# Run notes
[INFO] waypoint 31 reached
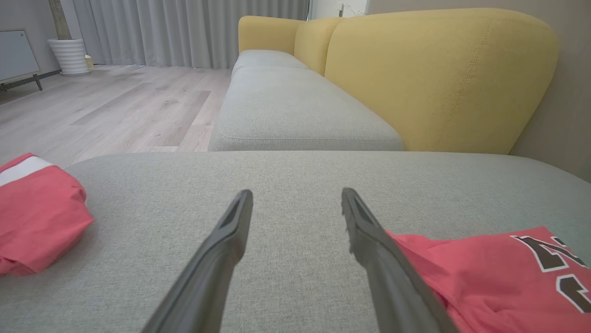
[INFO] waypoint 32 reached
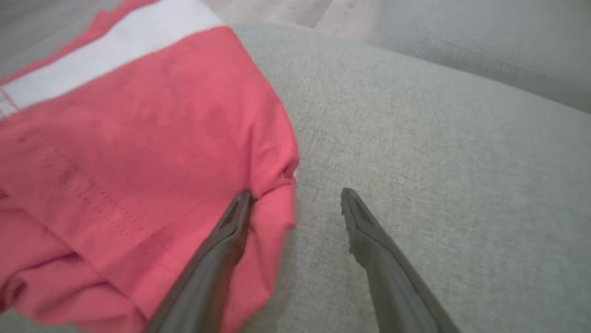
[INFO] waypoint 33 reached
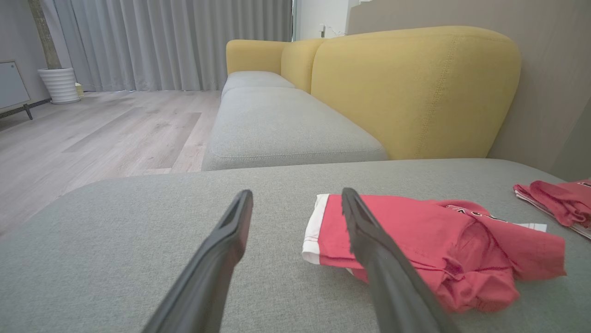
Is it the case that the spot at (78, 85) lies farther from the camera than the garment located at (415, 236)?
Yes.
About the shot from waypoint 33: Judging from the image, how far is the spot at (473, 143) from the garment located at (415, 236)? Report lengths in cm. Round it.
About 65 cm.
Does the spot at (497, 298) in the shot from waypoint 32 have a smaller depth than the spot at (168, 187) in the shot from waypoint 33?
Yes.
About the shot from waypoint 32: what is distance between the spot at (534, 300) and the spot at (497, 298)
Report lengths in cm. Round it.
About 2 cm.
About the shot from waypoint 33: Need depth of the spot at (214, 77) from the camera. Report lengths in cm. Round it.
About 342 cm.
